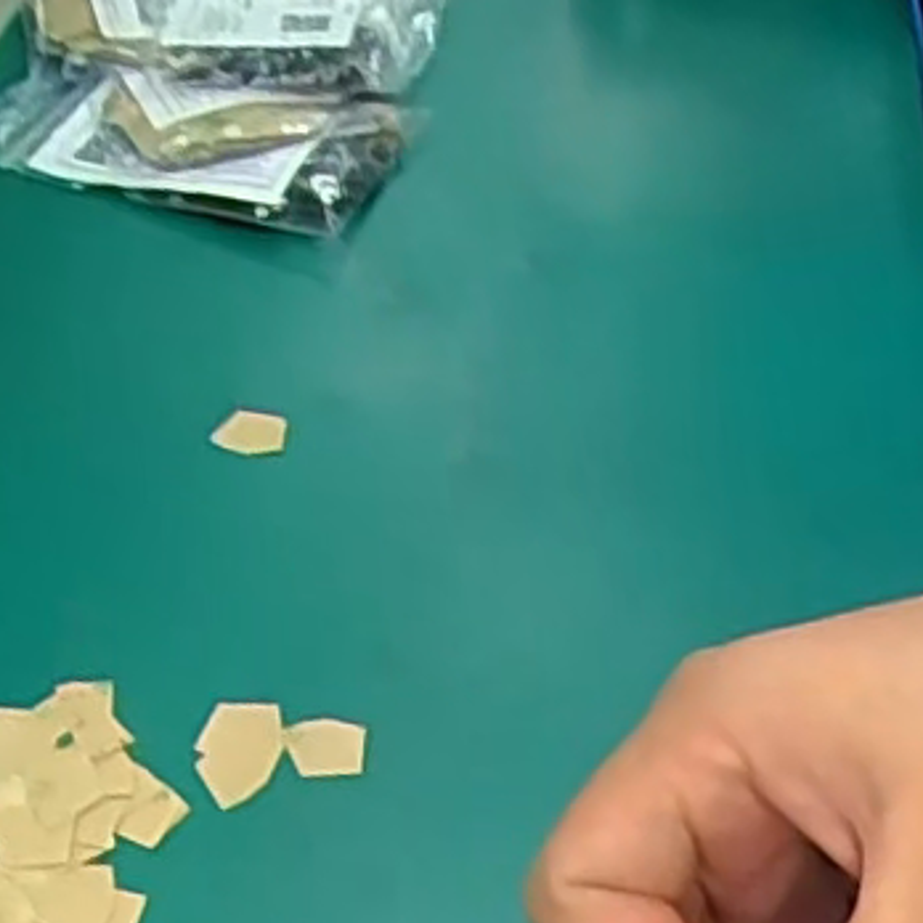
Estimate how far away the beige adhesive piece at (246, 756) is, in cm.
31.4
